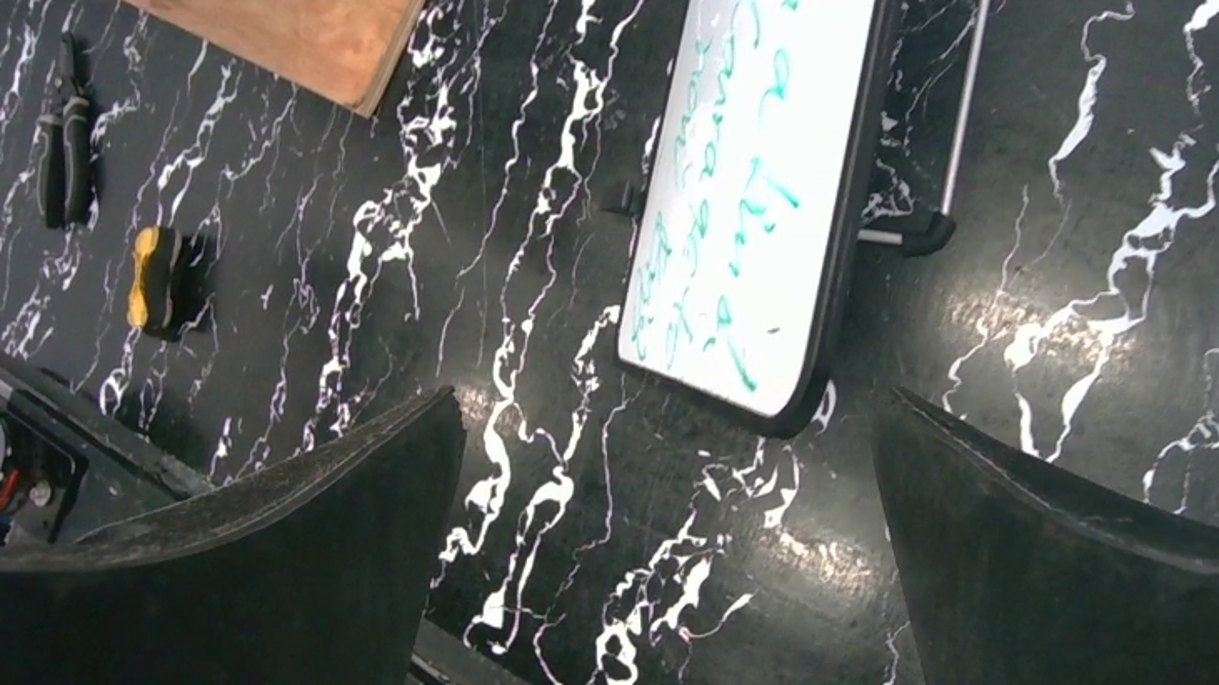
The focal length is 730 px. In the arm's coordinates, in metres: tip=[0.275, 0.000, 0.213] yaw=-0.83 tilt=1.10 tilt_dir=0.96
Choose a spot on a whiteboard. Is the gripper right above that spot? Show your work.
Whiteboard: pixel (724, 294)
Where the gripper would land: (738, 406)
Error right in the image ≈ -0.010 m
Error up in the image ≈ 0.036 m
Image right, in the arm's axes = (cos(yaw), sin(yaw)) = (cos(-0.83), sin(-0.83)) = (0.675, -0.738)
Image up, in the arm's axes = (-sin(yaw), cos(yaw)) = (0.738, 0.675)
Move = error right * image right + error up * image up = -0.010 * (0.675, -0.738) + 0.036 * (0.738, 0.675) = (0.020, 0.032) m
Goal = tip + move = (0.275, 0.000) + (0.020, 0.032) = (0.295, 0.032) m
Length of the move = sqrt(0.020^2 + 0.032^2) = 0.038 m
Lined up (within 0.02 m)? 0.038 >= 0.02, so no
